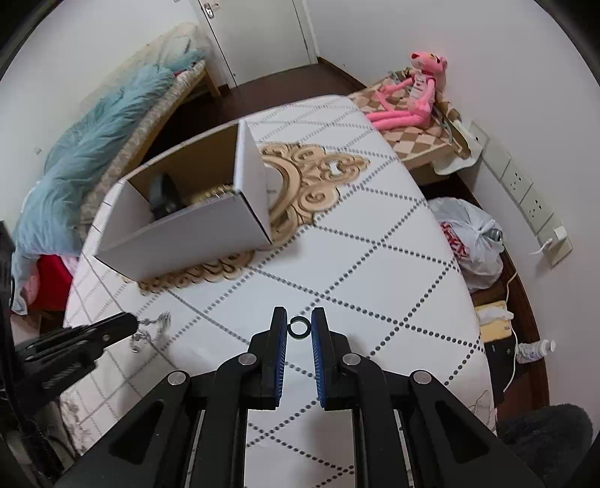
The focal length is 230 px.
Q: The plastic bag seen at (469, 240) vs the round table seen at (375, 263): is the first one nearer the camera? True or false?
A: False
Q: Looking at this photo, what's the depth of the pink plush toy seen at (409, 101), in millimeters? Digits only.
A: 572
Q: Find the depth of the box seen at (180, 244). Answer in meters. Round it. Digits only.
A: 0.18
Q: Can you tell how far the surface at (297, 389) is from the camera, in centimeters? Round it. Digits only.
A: 14
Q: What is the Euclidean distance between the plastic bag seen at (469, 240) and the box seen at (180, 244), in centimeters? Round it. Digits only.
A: 54
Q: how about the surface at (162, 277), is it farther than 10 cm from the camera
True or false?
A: True
